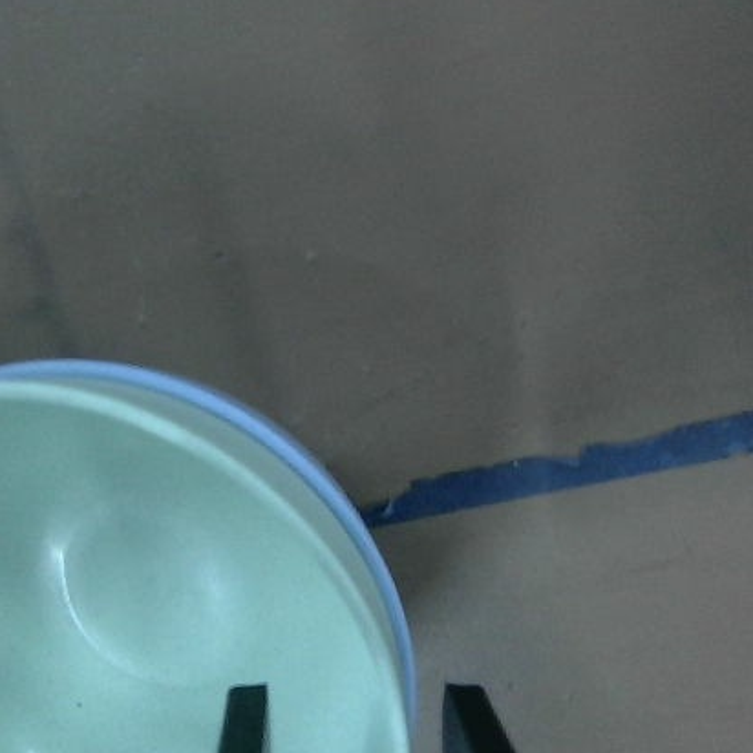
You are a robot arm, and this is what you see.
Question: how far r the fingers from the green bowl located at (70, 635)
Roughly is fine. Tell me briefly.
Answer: The green bowl located at (70, 635) sits 10 cm from the gripper's fingertips.

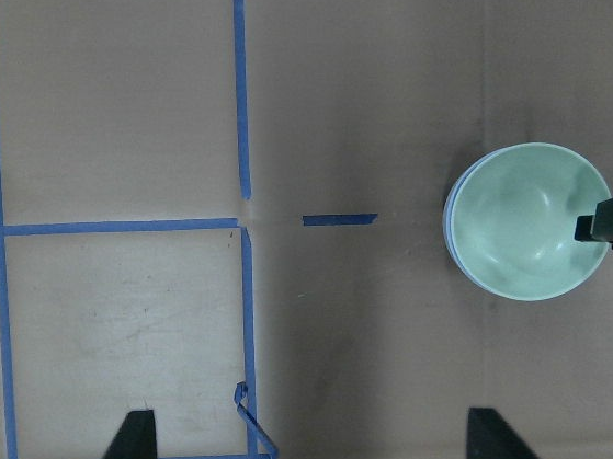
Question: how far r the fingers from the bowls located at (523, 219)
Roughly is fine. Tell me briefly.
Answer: The bowls located at (523, 219) sits 40 cm from the gripper's fingertips.

